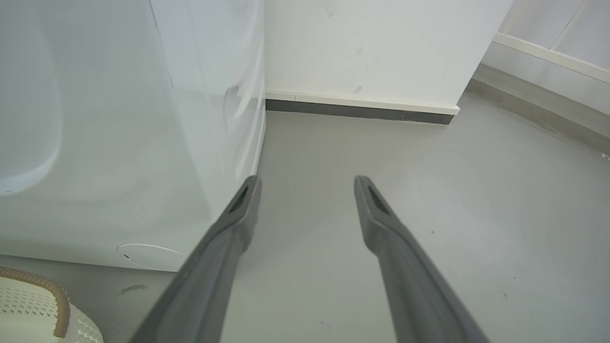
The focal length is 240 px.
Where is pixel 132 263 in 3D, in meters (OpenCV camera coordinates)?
(-0.289, 0.162, 0.391)

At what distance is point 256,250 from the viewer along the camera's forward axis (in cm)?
49.0

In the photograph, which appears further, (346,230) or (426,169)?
(426,169)

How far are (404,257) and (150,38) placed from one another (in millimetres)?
175

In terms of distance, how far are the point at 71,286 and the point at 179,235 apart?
29.2 centimetres

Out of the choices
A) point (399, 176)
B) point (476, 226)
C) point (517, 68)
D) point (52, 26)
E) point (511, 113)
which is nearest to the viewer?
point (52, 26)

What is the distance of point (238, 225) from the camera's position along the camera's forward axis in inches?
3.35

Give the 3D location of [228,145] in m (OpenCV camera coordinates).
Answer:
(-0.102, -0.032, 0.323)

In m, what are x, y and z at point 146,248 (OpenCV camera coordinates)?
(-0.232, 0.119, 0.345)

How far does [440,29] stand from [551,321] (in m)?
0.74

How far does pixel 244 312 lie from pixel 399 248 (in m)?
0.42

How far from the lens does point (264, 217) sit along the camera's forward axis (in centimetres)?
54.7

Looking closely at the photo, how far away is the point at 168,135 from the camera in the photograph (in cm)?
19.0

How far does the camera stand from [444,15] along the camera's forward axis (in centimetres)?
63.5

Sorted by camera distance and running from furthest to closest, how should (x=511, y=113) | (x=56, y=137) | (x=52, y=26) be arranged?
(x=511, y=113), (x=56, y=137), (x=52, y=26)

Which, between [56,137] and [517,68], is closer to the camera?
[56,137]

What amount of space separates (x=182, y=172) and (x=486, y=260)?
0.63 m

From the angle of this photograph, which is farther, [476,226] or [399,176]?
[399,176]

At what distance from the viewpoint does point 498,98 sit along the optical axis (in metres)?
1.08

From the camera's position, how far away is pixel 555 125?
3.142 feet

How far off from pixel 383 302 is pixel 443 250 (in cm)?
19.7

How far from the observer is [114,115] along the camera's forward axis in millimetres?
176

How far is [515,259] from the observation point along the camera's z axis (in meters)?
0.51
